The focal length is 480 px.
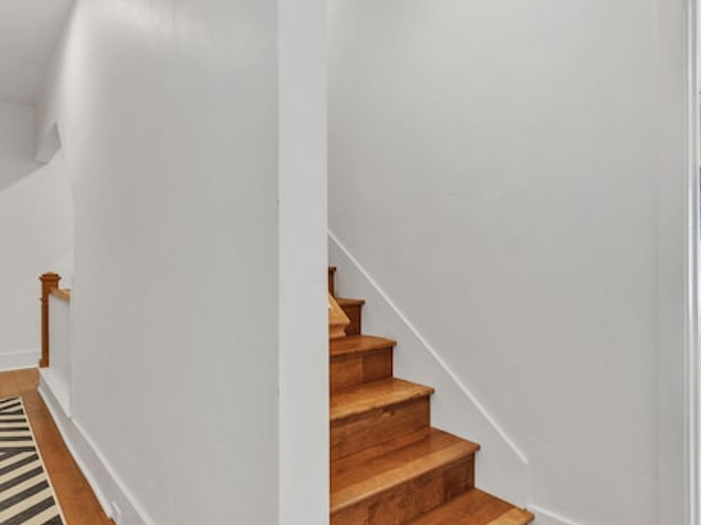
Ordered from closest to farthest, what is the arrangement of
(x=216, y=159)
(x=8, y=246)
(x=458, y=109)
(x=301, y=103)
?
(x=301, y=103)
(x=216, y=159)
(x=458, y=109)
(x=8, y=246)

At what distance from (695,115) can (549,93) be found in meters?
0.48

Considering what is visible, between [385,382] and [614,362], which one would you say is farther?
[385,382]

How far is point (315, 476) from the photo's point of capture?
1033mm

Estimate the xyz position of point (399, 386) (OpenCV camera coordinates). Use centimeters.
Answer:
(22, 55, 213)

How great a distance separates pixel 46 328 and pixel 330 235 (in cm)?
290

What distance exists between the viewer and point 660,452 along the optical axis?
54.8 inches

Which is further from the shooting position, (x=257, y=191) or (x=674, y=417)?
(x=674, y=417)

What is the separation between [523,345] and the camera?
1788 mm

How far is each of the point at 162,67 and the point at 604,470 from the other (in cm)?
197

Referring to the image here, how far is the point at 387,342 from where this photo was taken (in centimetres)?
227

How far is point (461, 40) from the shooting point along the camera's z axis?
199 centimetres

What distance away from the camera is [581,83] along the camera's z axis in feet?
5.25

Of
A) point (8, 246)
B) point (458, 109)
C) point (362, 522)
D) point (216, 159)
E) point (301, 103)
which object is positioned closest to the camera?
point (301, 103)

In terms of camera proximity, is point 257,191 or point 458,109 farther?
point 458,109

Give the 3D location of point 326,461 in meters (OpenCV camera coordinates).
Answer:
(-0.05, 0.44, 1.05)

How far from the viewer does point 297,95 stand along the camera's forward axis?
986 mm

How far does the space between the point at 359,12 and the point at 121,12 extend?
3.84 ft

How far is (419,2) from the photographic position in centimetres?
218

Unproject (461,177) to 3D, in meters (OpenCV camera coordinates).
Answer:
(0.48, -0.36, 2.00)

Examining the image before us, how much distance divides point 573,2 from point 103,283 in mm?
2249

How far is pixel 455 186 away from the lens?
2035mm

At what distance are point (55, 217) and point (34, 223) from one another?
20cm
